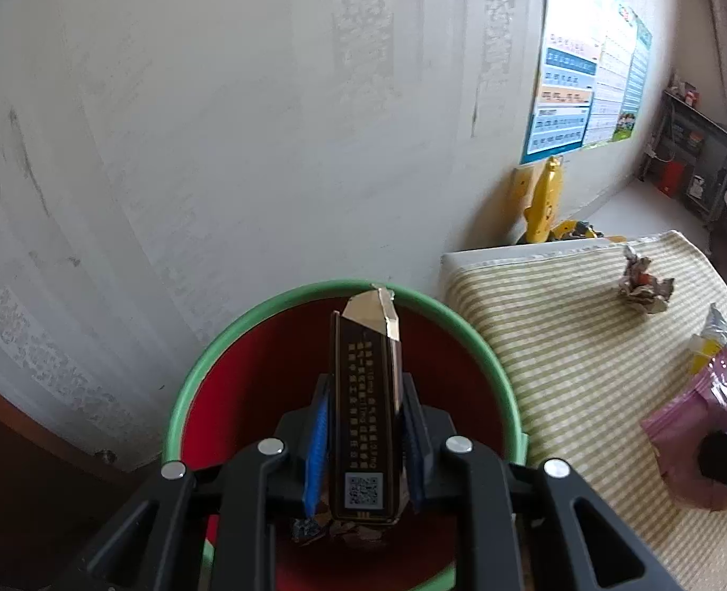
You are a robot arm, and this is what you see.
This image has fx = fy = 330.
Q1. What's the as-the-crow-flies distance from the spot at pixel (308, 247) to the spot at pixel (141, 243)? (in cm) Just the number.
A1. 22.6

Q2. Can you see whether the spot at pixel (355, 369) or the spot at pixel (141, 243) is farther from the camera?
A2. spot at pixel (141, 243)

Q3. By how much does the camera's distance to the spot at pixel (568, 222) exceed its distance to the spot at pixel (469, 254)? (in cm) Just the number.
A3. 44.4

Q4. is the spot at pixel (624, 391) nearer to camera compared to the spot at pixel (233, 290)
A4. yes

Q5. So is the spot at pixel (308, 247) further from the camera than 20 centimeters, would you say?
A5. yes

Q6. Please give distance of the spot at pixel (355, 369) from the spot at pixel (624, 391). (in cm) Just the number.
A6. 26.9

Q7. Estimate the true distance between the spot at pixel (469, 254) and the spot at pixel (568, 222). (in cm) Just the number.
A7. 66.7

